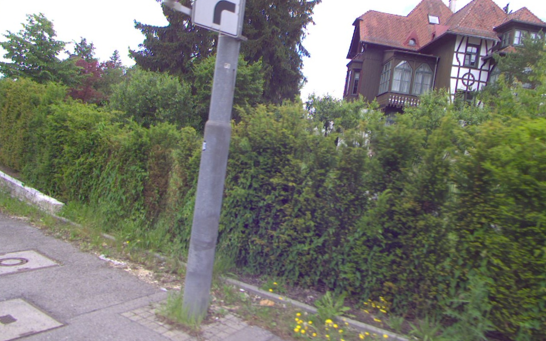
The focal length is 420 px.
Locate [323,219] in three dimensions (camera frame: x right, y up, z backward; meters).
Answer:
(0.54, -0.51, -4.40)

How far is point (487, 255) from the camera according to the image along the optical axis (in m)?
3.54

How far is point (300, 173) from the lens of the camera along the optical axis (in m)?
4.64

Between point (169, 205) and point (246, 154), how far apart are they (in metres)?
1.44

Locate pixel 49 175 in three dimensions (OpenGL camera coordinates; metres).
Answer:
(-4.44, -0.11, -8.34)

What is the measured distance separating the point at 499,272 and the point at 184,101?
17.9 m

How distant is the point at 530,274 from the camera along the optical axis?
11.2ft

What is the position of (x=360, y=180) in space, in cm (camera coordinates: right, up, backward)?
(94, -10, -445)

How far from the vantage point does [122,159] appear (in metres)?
6.71

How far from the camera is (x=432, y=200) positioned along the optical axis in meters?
3.84

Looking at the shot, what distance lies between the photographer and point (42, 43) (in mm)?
20587

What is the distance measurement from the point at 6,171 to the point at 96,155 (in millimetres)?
4734

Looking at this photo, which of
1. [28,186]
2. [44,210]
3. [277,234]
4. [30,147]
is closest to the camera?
[277,234]

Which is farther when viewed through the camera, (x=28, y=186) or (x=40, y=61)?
(x=40, y=61)

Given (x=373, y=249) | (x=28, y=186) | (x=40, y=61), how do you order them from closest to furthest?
(x=373, y=249) < (x=28, y=186) < (x=40, y=61)

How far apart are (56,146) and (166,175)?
3353 mm

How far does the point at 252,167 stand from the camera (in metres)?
4.98

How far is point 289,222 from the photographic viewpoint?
463 centimetres

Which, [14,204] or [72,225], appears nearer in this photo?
[72,225]

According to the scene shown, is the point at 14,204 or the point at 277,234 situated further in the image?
the point at 14,204

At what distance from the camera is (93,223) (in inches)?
254

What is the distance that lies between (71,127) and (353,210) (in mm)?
5765

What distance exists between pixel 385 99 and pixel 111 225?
28.3 m
